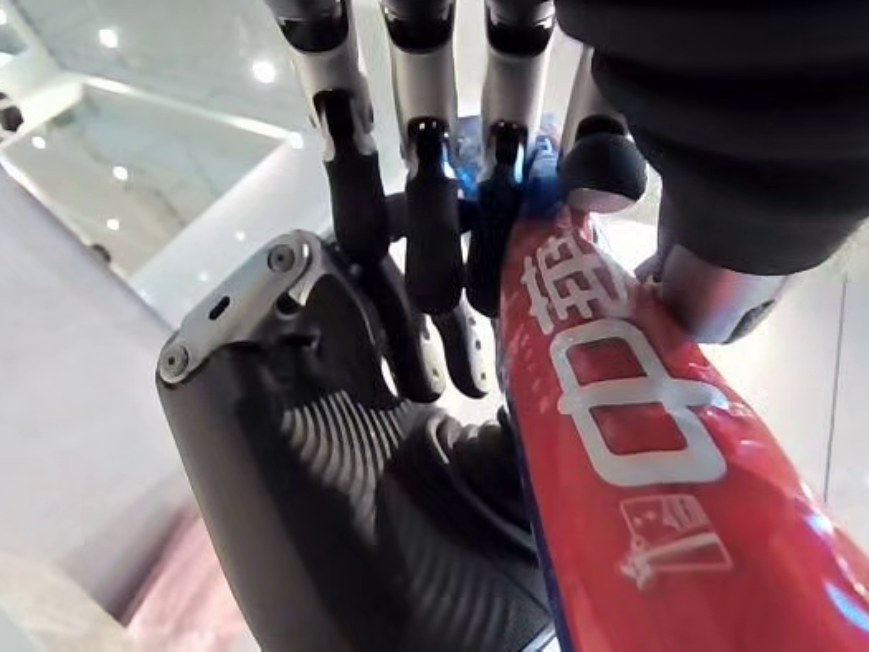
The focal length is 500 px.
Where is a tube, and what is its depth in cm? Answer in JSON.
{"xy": [633, 420], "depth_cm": 8.7}
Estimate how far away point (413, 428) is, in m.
0.149
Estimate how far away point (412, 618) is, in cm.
11.5
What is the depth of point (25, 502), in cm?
54.5
